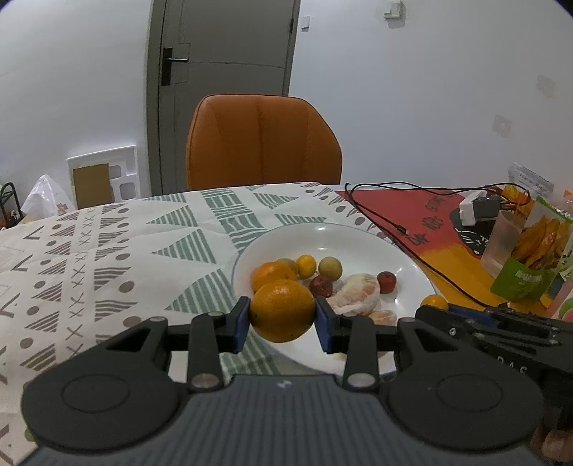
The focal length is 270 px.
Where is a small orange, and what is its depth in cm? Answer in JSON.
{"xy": [281, 313], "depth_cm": 12.5}
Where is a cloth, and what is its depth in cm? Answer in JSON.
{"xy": [84, 275], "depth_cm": 23.9}
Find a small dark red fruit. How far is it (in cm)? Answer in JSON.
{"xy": [386, 279], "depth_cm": 27.1}
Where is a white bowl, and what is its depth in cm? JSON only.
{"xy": [361, 253], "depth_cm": 31.1}
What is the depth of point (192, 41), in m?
1.115
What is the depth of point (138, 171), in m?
1.388
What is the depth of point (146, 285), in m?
0.248
